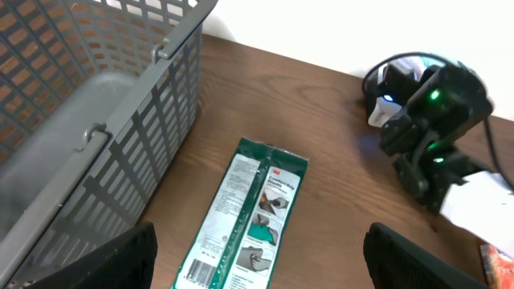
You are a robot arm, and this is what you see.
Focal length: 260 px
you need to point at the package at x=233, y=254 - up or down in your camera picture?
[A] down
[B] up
[A]
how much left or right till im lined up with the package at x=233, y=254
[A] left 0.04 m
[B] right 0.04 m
[A]
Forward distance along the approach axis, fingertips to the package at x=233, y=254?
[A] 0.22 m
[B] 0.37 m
[A]
